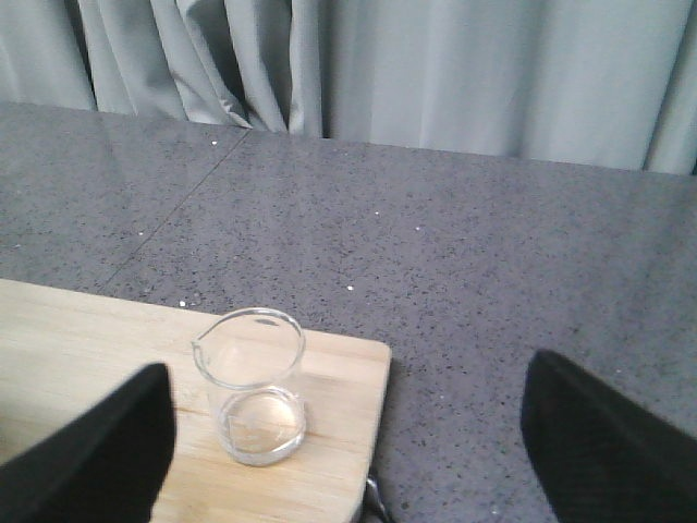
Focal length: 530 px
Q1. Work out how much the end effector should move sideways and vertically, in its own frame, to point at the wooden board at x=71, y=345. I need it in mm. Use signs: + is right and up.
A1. -164, -94

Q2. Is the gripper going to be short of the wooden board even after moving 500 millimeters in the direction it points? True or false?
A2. false

